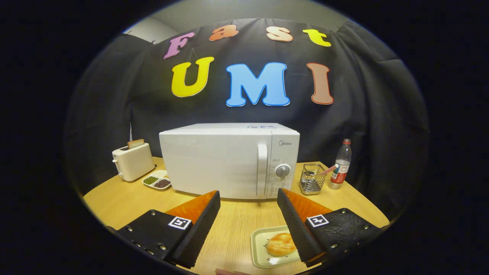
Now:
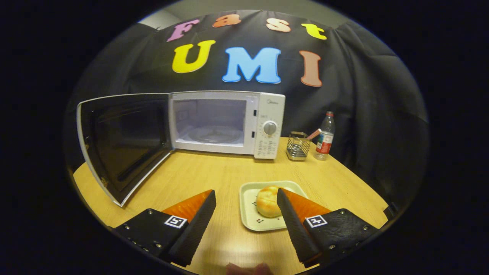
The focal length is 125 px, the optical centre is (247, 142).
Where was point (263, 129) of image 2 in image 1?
[275, 173]
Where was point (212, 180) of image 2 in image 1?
[223, 224]
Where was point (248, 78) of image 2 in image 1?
[254, 102]
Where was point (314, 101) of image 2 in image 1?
[326, 120]
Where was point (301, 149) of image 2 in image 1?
[315, 182]
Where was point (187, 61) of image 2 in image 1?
[186, 83]
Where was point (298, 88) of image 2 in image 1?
[309, 108]
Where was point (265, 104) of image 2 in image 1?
[277, 146]
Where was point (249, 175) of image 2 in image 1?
[261, 219]
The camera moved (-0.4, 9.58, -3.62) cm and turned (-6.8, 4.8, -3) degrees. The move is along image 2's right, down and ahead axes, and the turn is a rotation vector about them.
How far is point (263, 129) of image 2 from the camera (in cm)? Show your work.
In image 1: (275, 173)
Lens distortion: too large to triangulate
Estimated depth ~ 36.1 cm
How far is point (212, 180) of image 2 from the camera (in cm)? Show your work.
In image 1: (223, 224)
Lens distortion: too large to triangulate
Estimated depth ~ 29.3 cm
